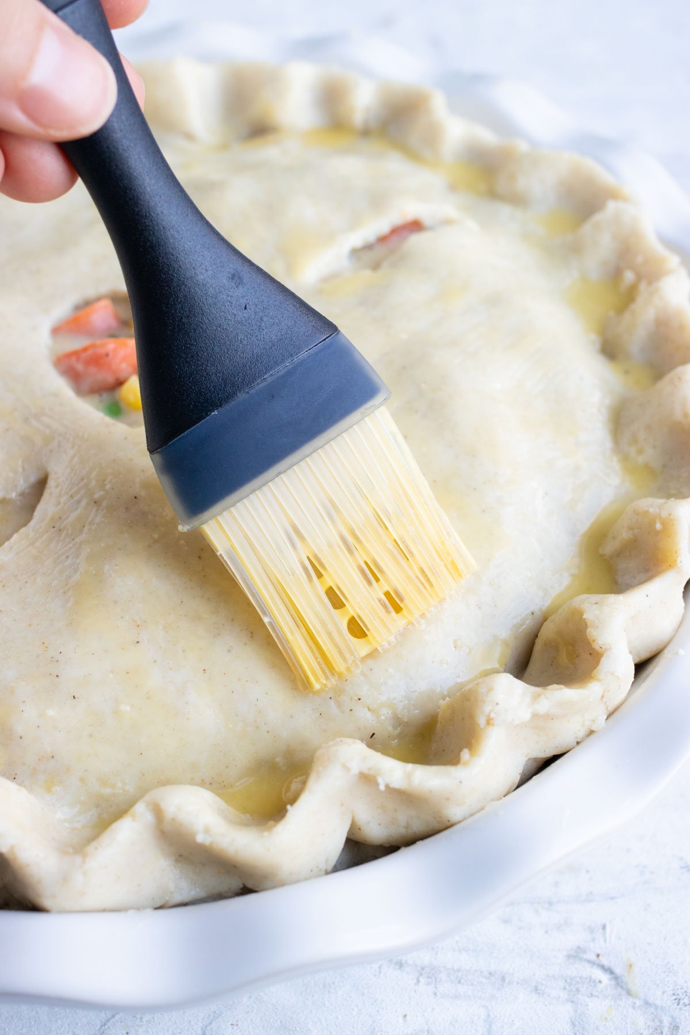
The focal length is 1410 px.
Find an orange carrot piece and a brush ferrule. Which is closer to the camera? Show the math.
Orange carrot piece: at (98, 364), depth: about 28.5 cm
Brush ferrule: at (267, 429), depth: about 22.9 cm
Compare the depths: 22.9 < 28.5
Answer: brush ferrule
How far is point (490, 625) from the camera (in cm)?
25.7
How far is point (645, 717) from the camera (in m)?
0.24
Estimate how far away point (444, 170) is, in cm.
34.0
